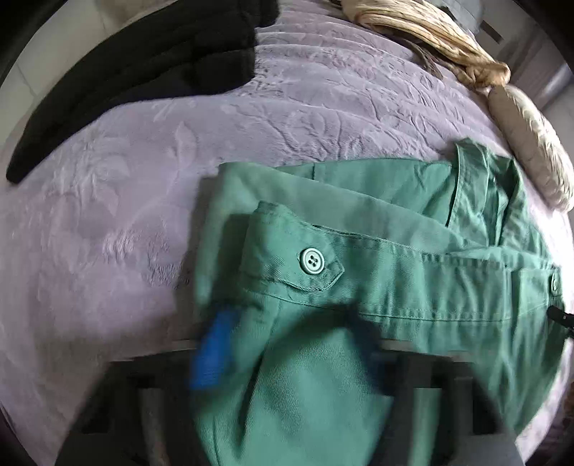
1. what is distance of the spot at (313, 410) to the camera
By my estimate, the spot at (313, 410) is 0.085 m from the camera.
2. Camera-to-bed near (125, 233) range? It may not be in the frame, in which case answer 'absent'.
The picture puts the bed near (125, 233) at a depth of 0.123 m.
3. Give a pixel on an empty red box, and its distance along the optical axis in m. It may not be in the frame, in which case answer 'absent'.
absent
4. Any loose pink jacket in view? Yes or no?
no
5. Does this frame include the green jacket? Yes or no?
yes
